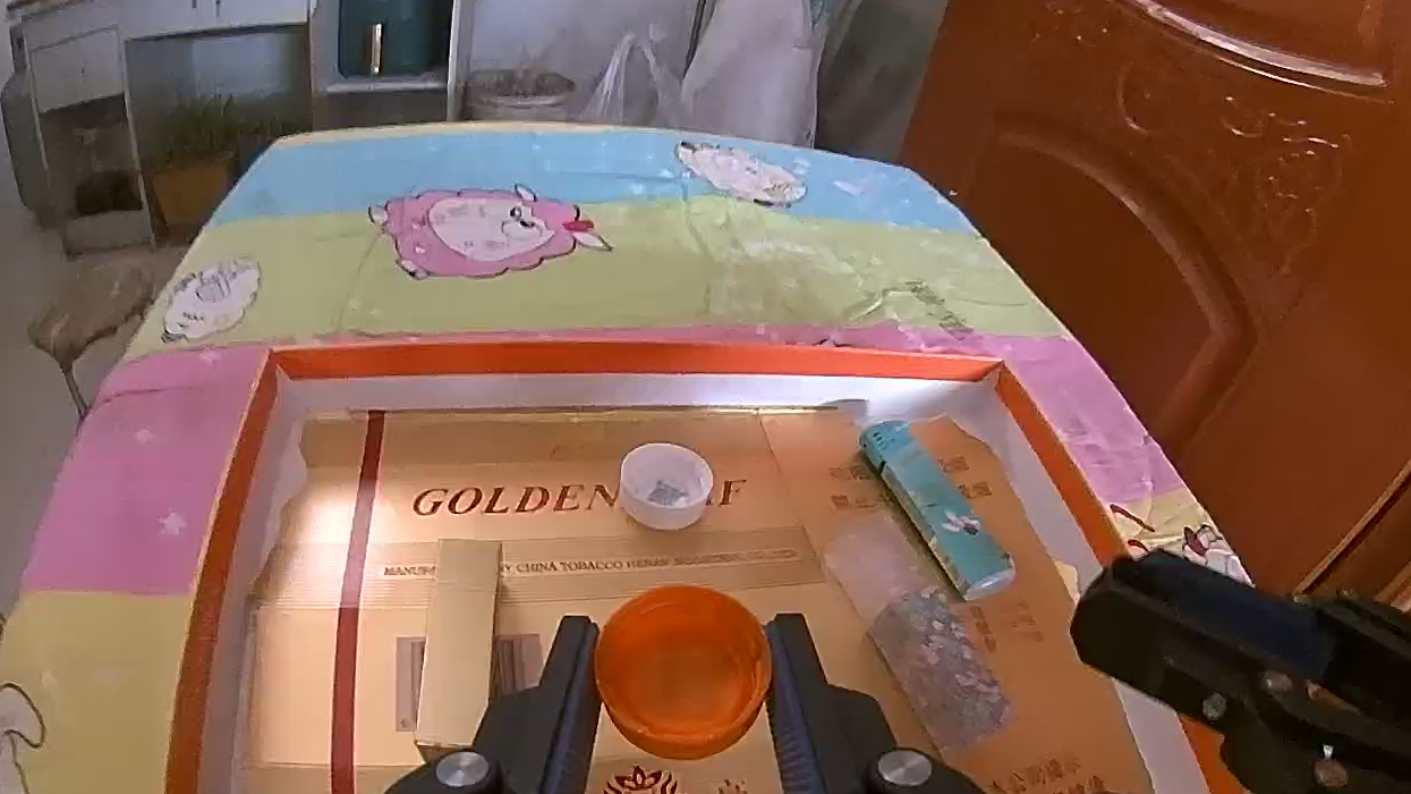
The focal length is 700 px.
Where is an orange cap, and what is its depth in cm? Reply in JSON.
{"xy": [682, 653], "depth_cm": 12.2}
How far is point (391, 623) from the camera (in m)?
0.184
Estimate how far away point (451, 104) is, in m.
1.394
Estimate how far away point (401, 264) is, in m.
0.319
